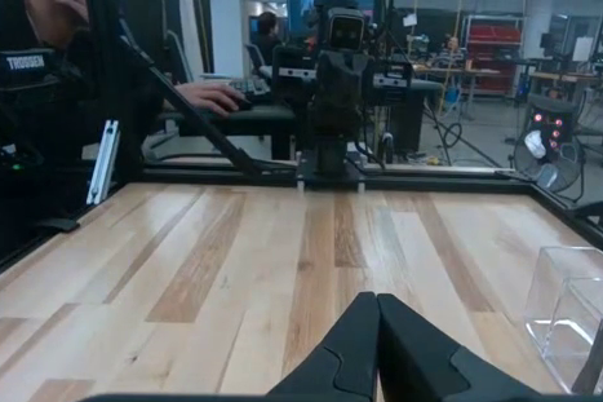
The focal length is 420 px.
The brush at [588, 376]: still ahead of the fingertips after they advance 7 centimeters in the direction they face?
Answer: yes
Where do I need to move, side to side and up and down, to be pointing at the brush at [588, 376]? Give it in cm.
Answer: right: 17.3 centimeters / down: 14.8 centimeters
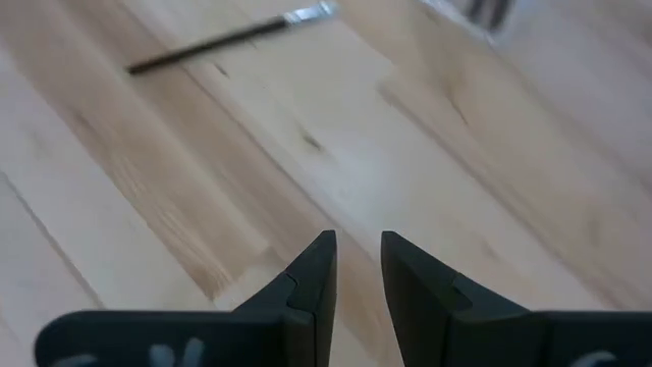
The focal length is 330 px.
The silver ferrule: still ahead of the fingertips after they advance 7 centimeters in the direction they face?
Answer: yes
Where do I need to move, side to side and up and down, to be pointing at the silver ferrule? Give it in cm.
Answer: left: 3.0 centimeters / up: 8.3 centimeters
